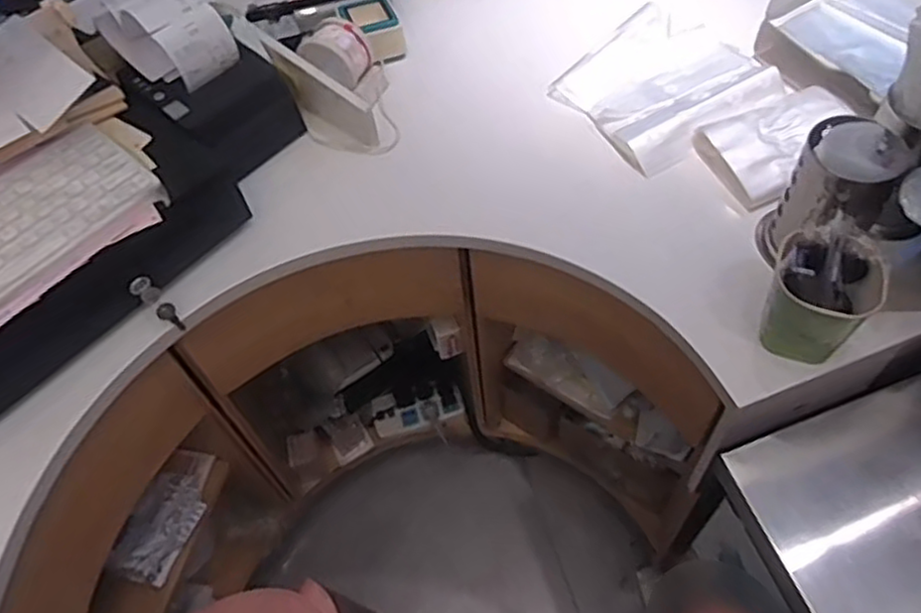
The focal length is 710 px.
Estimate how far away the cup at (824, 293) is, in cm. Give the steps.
Edge pixels: (821, 226), (821, 363)
Actual span: about 13.8 cm
Span in pixels = 363 - 226 = 137 px
Depth = focal length * actual span / span in pixels = 710 * 13.8 / 137 = 71.5 cm
